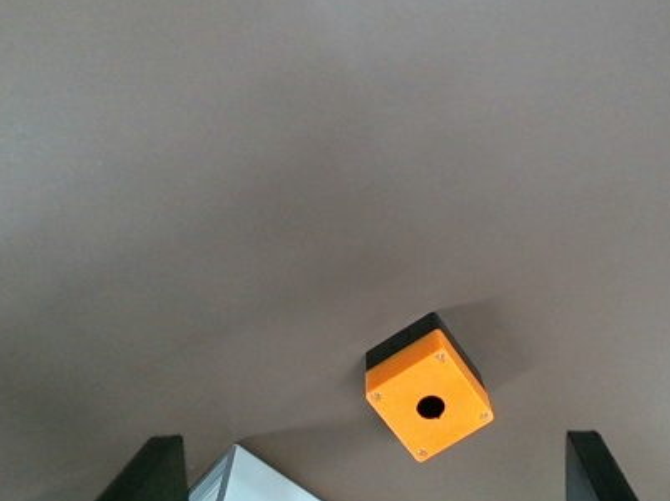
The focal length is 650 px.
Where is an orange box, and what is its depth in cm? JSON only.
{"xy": [426, 393], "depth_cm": 49.6}
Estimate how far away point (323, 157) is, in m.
0.496
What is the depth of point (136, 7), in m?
0.452
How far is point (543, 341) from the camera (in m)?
0.560
